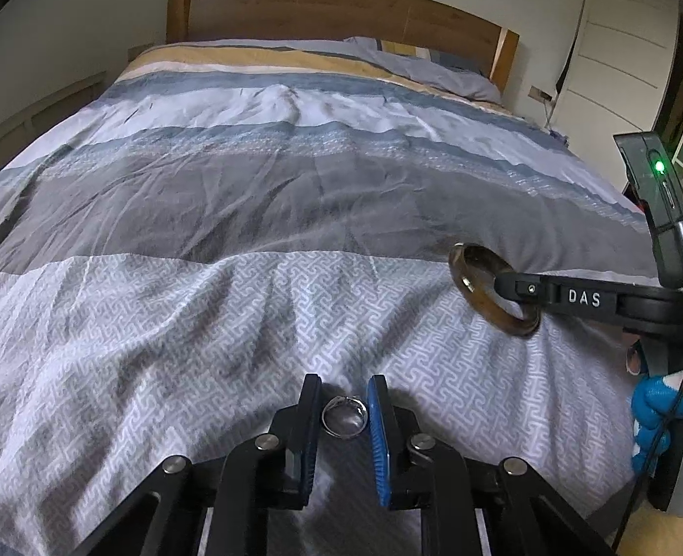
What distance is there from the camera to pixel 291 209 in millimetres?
207

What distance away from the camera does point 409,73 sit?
1073 millimetres

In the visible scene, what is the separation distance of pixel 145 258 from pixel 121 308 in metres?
0.039

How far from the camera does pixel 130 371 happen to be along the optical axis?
0.334 feet

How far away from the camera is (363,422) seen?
104 millimetres

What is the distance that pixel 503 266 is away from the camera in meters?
0.193

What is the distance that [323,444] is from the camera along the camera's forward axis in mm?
101

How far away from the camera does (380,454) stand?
0.237 feet

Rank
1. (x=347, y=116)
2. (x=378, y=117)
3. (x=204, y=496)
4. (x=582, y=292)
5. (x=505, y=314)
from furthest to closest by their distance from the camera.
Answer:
(x=378, y=117) → (x=347, y=116) → (x=505, y=314) → (x=582, y=292) → (x=204, y=496)

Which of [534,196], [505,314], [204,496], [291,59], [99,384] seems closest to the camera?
[204,496]

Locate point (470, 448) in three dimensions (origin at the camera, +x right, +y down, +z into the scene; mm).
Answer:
(55, 71, 105)

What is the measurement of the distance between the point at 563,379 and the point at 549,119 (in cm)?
220.6

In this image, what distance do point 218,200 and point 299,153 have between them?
11.2 cm

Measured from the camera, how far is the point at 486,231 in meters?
0.231

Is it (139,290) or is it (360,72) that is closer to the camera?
(139,290)

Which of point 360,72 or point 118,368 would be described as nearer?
point 118,368

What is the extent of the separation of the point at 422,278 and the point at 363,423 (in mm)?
98

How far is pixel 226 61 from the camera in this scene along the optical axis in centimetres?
82.1

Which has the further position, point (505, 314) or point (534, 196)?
point (534, 196)

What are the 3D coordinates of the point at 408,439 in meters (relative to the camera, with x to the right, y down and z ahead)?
(0.019, 0.044, 0.074)

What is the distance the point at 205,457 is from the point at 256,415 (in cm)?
2.7

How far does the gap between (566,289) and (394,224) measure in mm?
123

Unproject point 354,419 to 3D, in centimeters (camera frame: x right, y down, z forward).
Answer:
(0.5, 5.2, 10.4)
